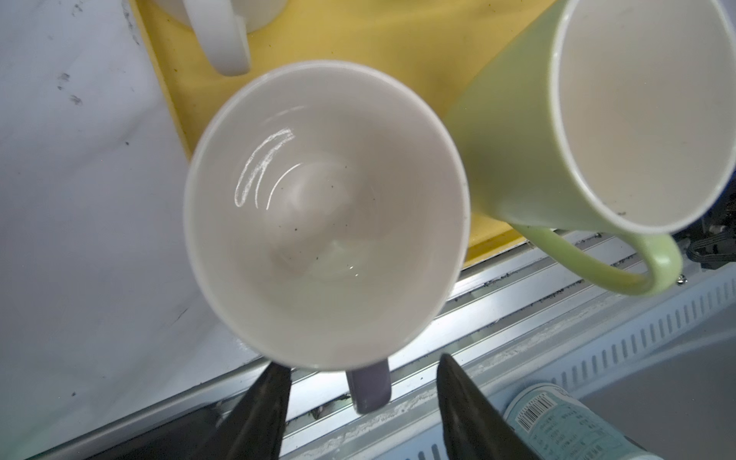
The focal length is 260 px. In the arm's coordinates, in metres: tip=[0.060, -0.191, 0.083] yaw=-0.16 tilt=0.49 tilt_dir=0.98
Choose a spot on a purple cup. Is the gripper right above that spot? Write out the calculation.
Purple cup: at (326, 215)
Spot straight below the gripper: (362, 372)
Gap right in the picture ≈ -0.007 m
Gap up in the picture ≈ 0.054 m
Picture right, in the arm's axes = (cos(yaw), sin(yaw)) = (cos(-0.16), sin(-0.16)) = (0.987, -0.159)
Picture up, in the arm's axes = (-sin(yaw), cos(yaw)) = (0.159, 0.987)
Move = gap right * picture right + gap up * picture up = -0.007 * (0.987, -0.159) + 0.054 * (0.159, 0.987) = (0.002, 0.054) m
New position = tip + move = (0.060, -0.191) + (0.002, 0.054) = (0.062, -0.137) m
Distance to move = sqrt(0.002^2 + 0.054^2) = 0.054 m
Lined up (within 0.02 m)? 0.054 >= 0.02, so no
